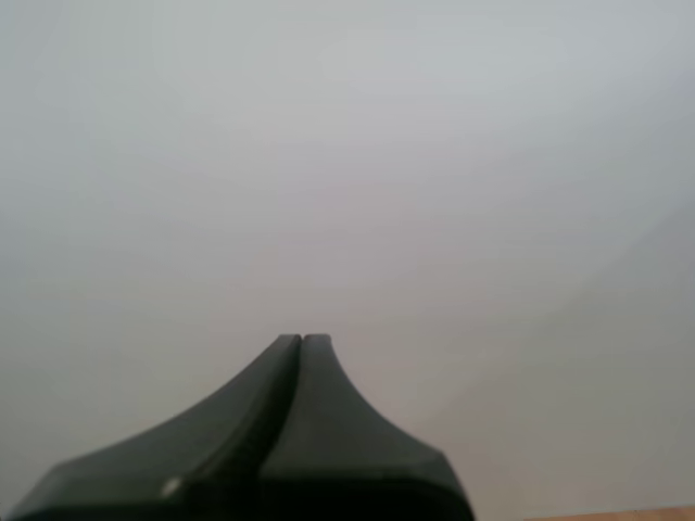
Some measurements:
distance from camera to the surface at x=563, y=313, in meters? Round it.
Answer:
0.52
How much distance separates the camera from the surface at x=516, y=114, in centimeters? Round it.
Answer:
49
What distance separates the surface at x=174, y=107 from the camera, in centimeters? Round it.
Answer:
48
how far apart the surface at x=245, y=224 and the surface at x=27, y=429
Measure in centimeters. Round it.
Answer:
39
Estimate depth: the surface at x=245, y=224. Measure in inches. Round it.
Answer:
20
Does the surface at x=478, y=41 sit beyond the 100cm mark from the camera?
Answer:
No.
